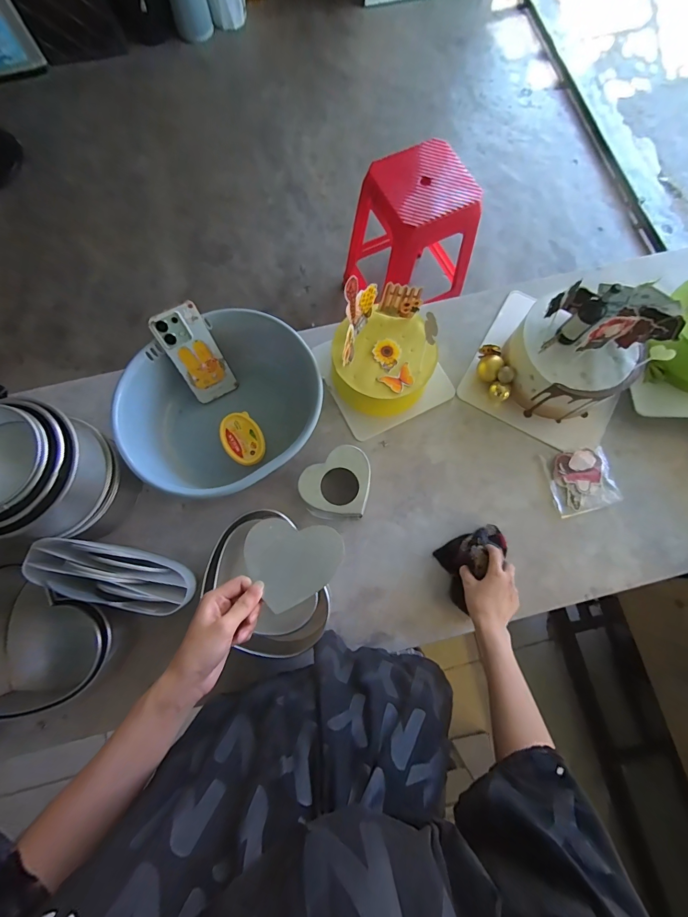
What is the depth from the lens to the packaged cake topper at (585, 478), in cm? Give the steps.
Edges: (572, 451), (591, 511)
Actual size parallel to the image plane ≈ 10.9 cm
Size in the image = √((591 - 572)² + (511 - 451)²) = 63 px
Focal length ≈ 370 px
Distance from the camera = focal length × actual size / size in the image = 370 × 10.9 / 63 = 64.0 cm
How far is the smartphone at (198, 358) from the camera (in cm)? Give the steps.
Edges: (168, 310), (218, 398)
Actual size parallel to the image plane ≈ 17.1 cm
Size in the image = √((218 - 168)² + (398 - 310)²) = 101 px
Distance from the camera = focal length × actual size / size in the image = 370 × 17.1 / 101 = 62.6 cm
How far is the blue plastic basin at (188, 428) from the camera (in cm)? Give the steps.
Edges: (112, 403), (322, 403)
Actual size parallel to the image plane ≈ 34.5 cm
Size in the image = 322 - 112 = 210 px
Distance from the camera = focal length × actual size / size in the image = 370 × 34.5 / 210 = 60.8 cm
